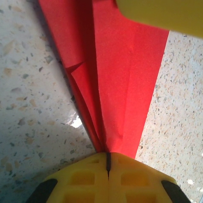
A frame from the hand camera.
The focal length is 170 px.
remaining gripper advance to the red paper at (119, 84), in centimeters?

0.9 cm

